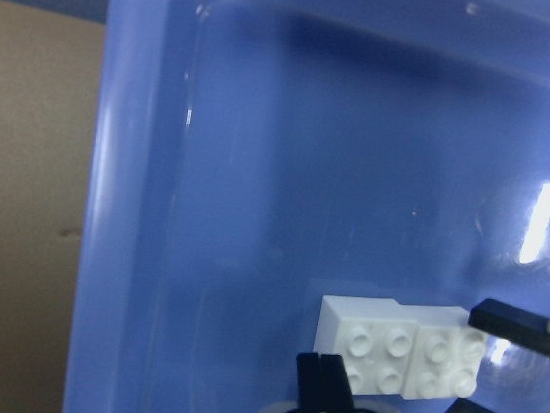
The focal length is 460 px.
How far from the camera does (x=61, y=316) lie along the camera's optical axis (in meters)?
0.16

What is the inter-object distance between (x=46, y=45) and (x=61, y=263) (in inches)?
2.68

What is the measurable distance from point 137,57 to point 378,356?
5.02 inches

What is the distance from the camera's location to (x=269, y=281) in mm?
170

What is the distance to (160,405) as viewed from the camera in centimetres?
17.1

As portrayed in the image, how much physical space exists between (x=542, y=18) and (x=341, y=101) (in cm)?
6.5

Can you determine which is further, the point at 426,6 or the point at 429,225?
the point at 429,225

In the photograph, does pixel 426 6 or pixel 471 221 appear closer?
pixel 426 6

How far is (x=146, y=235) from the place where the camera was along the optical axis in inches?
5.60

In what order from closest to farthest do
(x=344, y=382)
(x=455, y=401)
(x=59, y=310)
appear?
(x=344, y=382) < (x=59, y=310) < (x=455, y=401)

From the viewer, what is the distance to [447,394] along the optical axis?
178 millimetres

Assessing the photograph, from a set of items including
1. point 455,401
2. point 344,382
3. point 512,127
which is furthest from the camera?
point 455,401

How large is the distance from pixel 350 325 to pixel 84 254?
0.09 meters

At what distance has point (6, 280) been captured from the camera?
5.90 inches

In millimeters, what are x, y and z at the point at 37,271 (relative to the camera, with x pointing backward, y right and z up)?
(-151, -78, -21)

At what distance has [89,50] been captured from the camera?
14.0 centimetres

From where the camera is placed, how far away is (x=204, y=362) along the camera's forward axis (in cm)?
17.2

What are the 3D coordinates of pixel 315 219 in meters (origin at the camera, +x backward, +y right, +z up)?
(-0.169, 0.015, -0.005)

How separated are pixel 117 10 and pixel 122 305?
7.7 centimetres

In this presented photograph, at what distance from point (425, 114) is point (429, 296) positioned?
75mm

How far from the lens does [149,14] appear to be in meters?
0.11

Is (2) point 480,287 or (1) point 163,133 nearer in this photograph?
(1) point 163,133

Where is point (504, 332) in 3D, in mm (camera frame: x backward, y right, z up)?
(-162, 83, -45)
